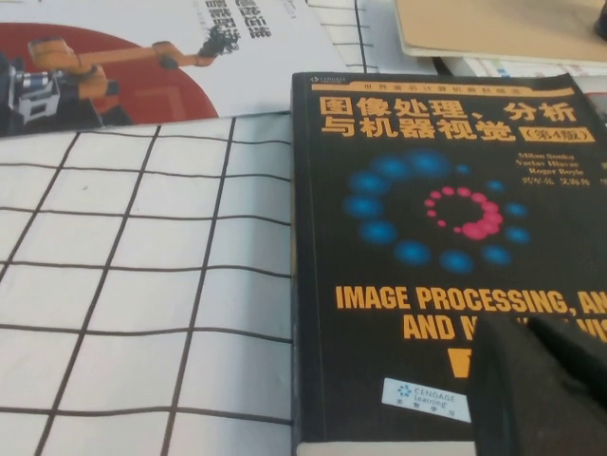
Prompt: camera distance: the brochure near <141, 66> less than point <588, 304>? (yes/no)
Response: no

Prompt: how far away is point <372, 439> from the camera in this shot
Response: The distance from the camera to point <372, 439> is 19.0 cm.

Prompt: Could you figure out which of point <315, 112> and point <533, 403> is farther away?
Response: In terms of distance to the camera, between point <315, 112> and point <533, 403> the larger belongs to point <315, 112>.

